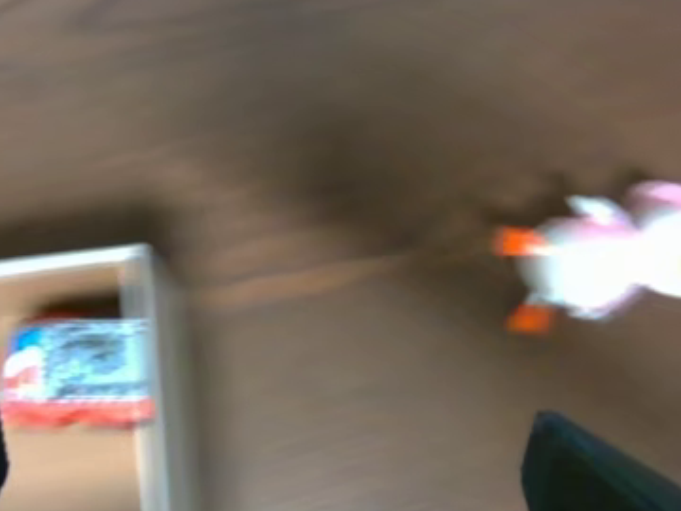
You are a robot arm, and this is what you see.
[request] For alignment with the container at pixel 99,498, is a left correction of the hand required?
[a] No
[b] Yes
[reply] [b] Yes
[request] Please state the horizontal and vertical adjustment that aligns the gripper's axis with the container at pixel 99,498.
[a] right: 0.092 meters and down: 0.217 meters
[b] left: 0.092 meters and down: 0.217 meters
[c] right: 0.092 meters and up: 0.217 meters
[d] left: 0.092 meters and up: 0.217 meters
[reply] [b] left: 0.092 meters and down: 0.217 meters
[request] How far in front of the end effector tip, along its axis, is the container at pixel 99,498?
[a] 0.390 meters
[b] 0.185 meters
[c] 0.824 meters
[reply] [b] 0.185 meters
